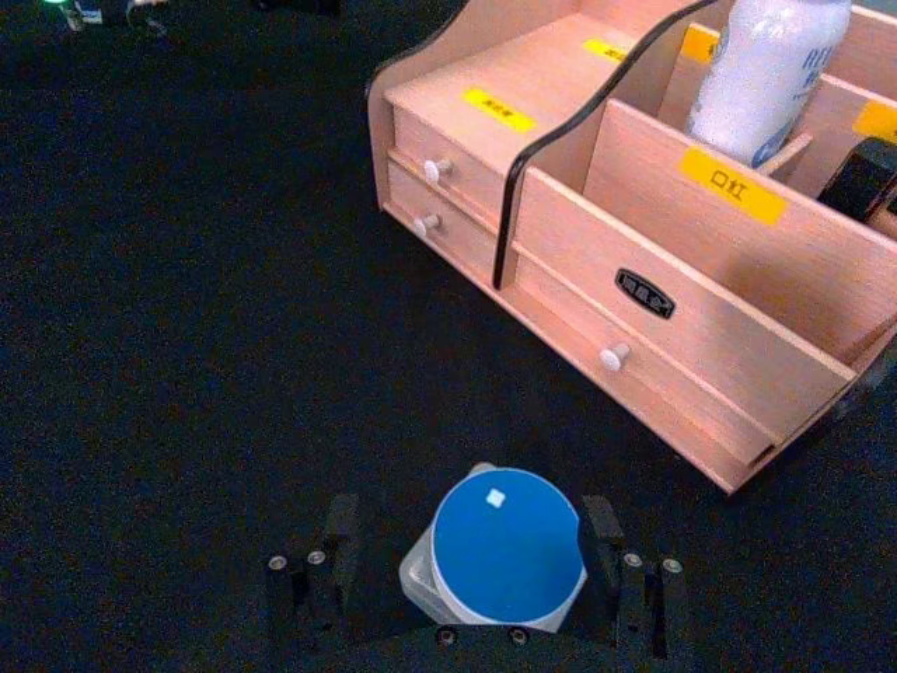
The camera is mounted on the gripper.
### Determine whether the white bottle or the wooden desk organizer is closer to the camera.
the white bottle

